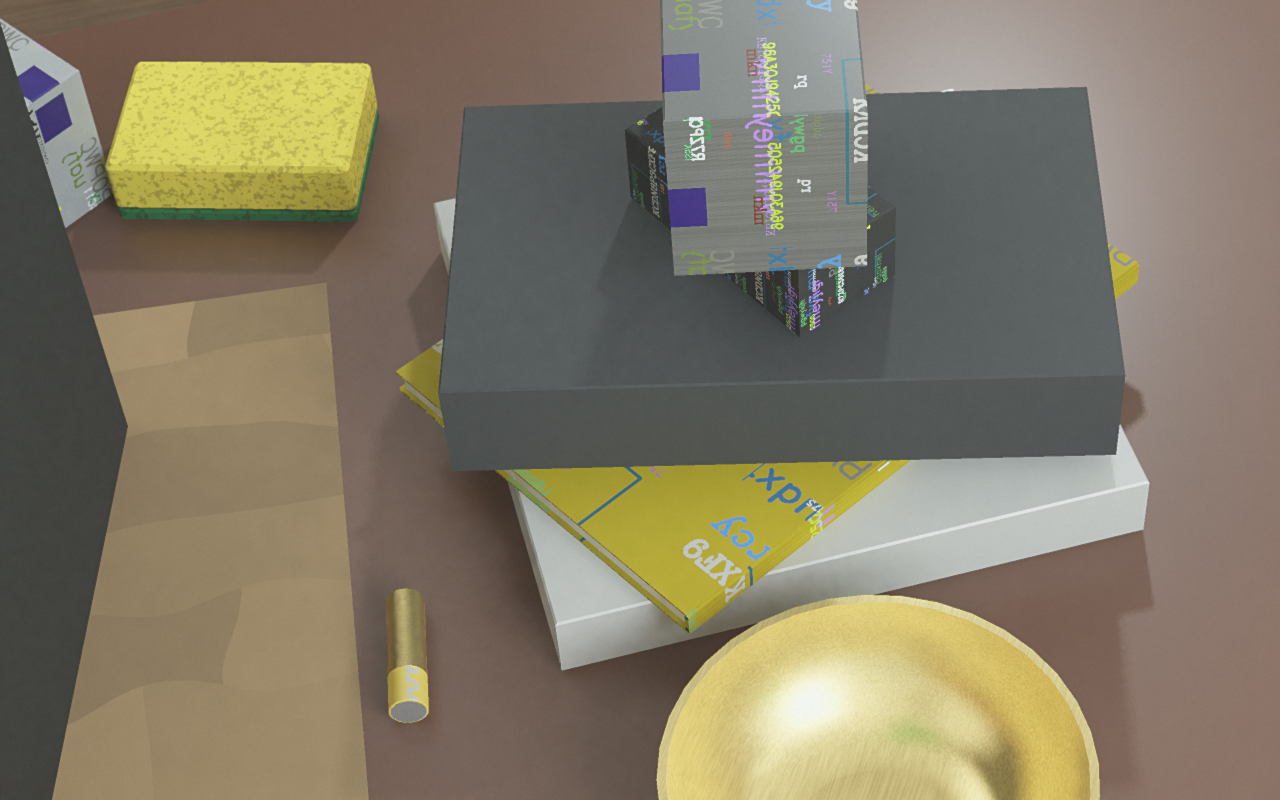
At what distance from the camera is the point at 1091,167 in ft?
3.28

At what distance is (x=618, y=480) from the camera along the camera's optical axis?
3.196ft

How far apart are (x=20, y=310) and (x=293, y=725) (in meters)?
0.18

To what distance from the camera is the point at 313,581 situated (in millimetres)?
1002

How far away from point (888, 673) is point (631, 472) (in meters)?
0.12

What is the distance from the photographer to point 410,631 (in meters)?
0.97

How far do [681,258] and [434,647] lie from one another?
175mm

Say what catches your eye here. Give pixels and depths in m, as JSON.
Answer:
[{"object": "battery", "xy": [406, 656], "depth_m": 0.959}]

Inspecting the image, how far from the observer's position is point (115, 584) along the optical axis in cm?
100.6

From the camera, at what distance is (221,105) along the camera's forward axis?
1132 millimetres

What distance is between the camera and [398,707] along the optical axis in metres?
0.95

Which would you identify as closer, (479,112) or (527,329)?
(527,329)

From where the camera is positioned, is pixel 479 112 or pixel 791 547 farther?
pixel 479 112

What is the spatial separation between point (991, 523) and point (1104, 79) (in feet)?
0.89

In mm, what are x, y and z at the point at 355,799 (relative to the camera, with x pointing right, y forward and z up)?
(-100, 937, -140)

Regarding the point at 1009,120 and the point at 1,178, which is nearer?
the point at 1,178

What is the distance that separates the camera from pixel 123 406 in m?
1.06

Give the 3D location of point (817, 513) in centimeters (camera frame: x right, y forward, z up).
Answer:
(6.4, 95.9, -4.1)
